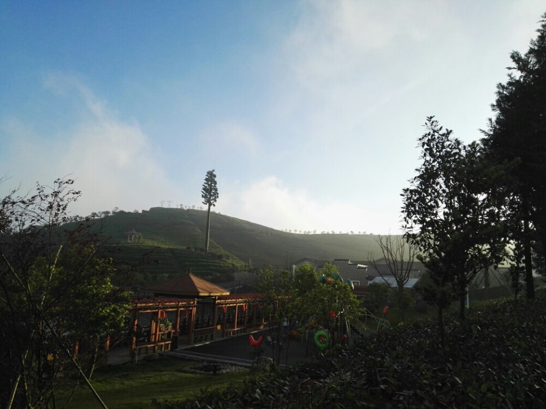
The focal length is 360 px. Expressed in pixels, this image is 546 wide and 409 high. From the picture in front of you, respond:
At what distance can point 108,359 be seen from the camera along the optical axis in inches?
634

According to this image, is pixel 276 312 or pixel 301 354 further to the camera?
pixel 301 354

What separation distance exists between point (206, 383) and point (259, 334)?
14.6 metres

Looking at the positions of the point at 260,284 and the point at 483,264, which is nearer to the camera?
the point at 483,264

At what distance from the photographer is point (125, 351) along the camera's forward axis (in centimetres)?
1797

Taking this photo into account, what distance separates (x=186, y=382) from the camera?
1247 cm

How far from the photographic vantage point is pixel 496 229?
22.3ft

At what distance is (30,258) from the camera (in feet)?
18.0

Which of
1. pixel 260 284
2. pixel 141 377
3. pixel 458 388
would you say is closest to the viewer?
pixel 458 388

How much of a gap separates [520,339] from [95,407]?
31.5 ft

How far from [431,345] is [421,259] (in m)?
1.78

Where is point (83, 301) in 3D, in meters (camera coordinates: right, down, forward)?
(-4.24, 2.16, 8.09)

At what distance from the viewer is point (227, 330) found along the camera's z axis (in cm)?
2489

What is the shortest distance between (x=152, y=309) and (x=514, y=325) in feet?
50.0

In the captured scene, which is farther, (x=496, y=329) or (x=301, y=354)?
(x=301, y=354)

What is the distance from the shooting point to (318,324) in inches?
662

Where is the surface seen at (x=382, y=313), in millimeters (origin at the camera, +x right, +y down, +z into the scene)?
(9003, 9003, 29812)

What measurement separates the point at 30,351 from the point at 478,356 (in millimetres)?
6590

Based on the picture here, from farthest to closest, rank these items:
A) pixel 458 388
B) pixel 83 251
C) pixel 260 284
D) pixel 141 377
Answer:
pixel 260 284 > pixel 141 377 > pixel 83 251 > pixel 458 388

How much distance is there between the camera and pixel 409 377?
13.5 ft

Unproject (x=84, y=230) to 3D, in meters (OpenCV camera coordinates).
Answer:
(-3.68, 0.52, 7.07)

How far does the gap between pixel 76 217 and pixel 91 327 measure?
2.90 m

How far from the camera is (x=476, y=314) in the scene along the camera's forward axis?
10.7 metres
